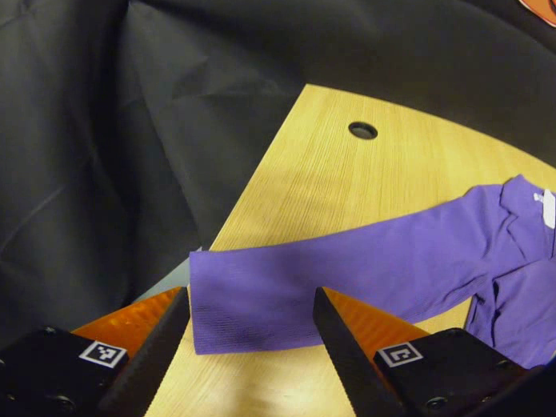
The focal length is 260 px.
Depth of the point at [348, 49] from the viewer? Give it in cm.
39.3 cm
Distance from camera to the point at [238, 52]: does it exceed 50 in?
nope
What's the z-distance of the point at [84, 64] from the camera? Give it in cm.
39.0 cm
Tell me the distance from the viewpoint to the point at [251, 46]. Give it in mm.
454 mm
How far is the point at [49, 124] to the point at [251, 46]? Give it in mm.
521 mm
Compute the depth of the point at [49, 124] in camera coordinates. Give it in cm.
38.4 cm
